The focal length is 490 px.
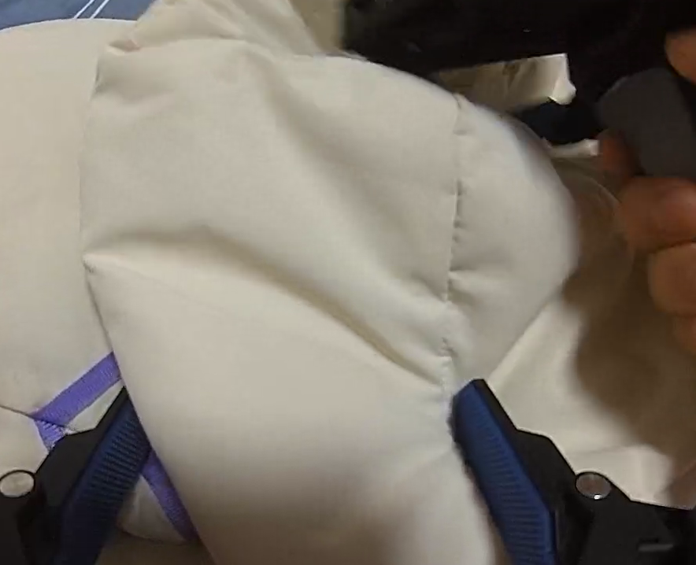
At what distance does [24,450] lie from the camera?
97 millimetres

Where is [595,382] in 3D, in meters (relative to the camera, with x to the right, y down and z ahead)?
(0.074, 0.030, 0.130)

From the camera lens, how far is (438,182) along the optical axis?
117mm

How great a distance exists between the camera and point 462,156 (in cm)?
11.7

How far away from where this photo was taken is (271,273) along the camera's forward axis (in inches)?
4.14

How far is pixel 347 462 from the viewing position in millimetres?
95

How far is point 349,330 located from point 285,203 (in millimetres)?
32

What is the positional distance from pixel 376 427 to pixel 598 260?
0.090 m

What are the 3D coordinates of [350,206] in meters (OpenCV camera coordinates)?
(0.001, -0.018, 0.113)

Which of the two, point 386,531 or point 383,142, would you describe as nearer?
point 386,531

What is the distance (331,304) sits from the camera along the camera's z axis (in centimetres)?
10.9

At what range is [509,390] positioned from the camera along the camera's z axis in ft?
0.407

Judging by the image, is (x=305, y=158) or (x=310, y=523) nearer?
(x=310, y=523)

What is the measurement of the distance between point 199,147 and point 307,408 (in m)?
0.063

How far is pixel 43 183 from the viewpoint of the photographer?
12.2 centimetres

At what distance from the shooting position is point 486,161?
0.118m

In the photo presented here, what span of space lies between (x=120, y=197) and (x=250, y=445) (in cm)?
6.3

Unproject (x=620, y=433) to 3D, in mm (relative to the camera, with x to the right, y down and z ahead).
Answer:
(81, 45, 122)

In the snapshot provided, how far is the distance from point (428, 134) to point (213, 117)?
0.171 ft

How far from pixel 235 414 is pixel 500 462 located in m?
0.055
